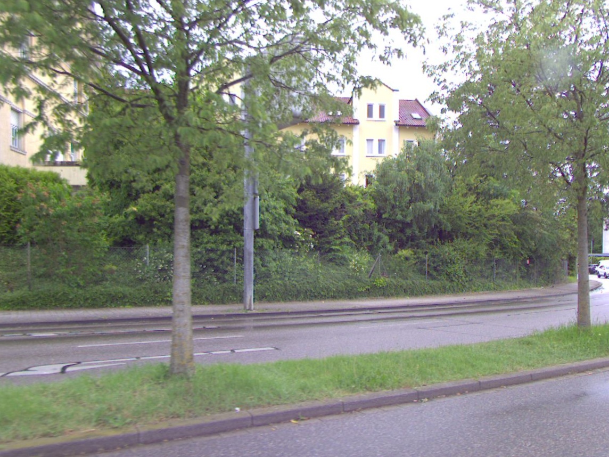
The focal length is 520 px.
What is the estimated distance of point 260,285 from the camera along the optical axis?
17.2m

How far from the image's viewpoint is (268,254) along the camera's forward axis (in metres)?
17.9

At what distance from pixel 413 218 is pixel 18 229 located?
15962 mm

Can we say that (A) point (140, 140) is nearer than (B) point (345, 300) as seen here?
Yes

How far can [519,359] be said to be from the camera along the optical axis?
718 centimetres

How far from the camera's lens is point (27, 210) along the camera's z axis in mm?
14009

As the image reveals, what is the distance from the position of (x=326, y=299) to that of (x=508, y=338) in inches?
361

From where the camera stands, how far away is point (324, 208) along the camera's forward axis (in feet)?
70.4

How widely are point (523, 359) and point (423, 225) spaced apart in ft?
54.3

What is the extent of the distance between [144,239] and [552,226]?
81.4 ft

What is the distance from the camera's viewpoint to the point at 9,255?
50.0 ft

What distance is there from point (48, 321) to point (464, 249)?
59.6 feet

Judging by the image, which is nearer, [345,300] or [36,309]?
[36,309]

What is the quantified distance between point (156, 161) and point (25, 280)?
38.6 ft

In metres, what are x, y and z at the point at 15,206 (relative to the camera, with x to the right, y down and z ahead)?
(-8.31, -0.58, 15.40)

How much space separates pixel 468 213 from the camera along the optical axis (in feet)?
85.4

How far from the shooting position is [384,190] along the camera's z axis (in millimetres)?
23088

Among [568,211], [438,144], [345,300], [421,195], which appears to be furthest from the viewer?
[421,195]

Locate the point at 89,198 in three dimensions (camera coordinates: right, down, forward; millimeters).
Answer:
(-5961, -788, 14837)

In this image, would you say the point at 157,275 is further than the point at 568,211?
Yes

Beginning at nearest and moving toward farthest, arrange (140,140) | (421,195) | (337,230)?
(140,140) < (337,230) < (421,195)

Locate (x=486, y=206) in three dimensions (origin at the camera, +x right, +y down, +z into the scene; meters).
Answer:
(8.81, -1.01, 25.19)

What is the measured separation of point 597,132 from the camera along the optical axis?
779 cm
